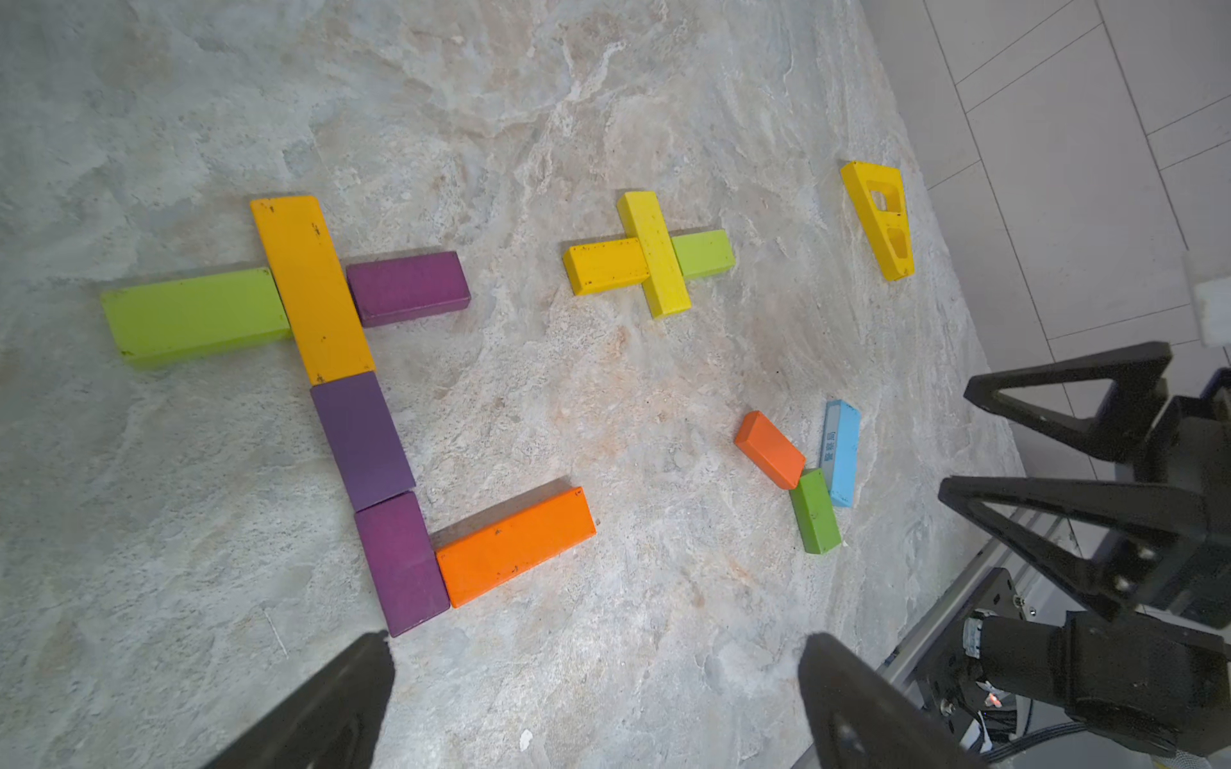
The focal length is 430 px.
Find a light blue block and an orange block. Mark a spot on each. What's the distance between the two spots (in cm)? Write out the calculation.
Light blue block: at (840, 444), depth: about 37.3 cm
Orange block: at (506, 548), depth: about 22.9 cm
Gap in the image plane: about 26.2 cm
Depth gap = 37.3 - 22.9 = 14.4 cm
Distance = sqrt(gap in the image plane^2 + depth gap^2) = sqrt(26.2^2 + 14.4^2) = 29.9 cm
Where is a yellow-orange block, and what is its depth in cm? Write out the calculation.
Location: (301, 254)
Opposite edges: (282, 197), (343, 377)
Span in pixels = sqrt((343 - 282)^2 + (377 - 197)^2) = 190 px
True span: about 8.8 cm
Distance from the camera = focal length * true span / span in pixels = 430 * 8.8 / 190 = 19.9 cm
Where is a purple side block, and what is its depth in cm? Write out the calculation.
Location: (408, 286)
Opposite edges: (403, 257), (414, 318)
Span in pixels = sqrt((414 - 403)^2 + (318 - 257)^2) = 62 px
True span: about 3.1 cm
Distance from the camera = focal length * true span / span in pixels = 430 * 3.1 / 62 = 21.5 cm
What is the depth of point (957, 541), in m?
0.46
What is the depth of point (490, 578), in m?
0.22
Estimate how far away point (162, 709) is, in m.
0.17
